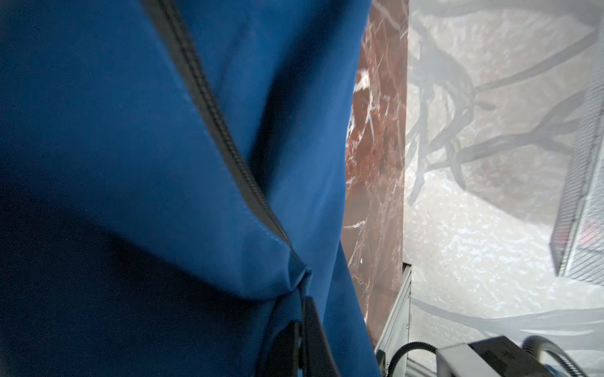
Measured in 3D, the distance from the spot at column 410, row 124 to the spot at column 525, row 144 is 7.0 inches.
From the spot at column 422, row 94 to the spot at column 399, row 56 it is 5.2 inches.
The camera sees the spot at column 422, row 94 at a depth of 16.2 inches.
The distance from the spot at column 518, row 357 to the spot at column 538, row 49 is 16.0 inches.
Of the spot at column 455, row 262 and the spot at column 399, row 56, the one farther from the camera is the spot at column 455, row 262.
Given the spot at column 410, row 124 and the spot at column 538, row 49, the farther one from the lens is the spot at column 410, row 124.
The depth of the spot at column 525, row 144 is 13.5 inches.
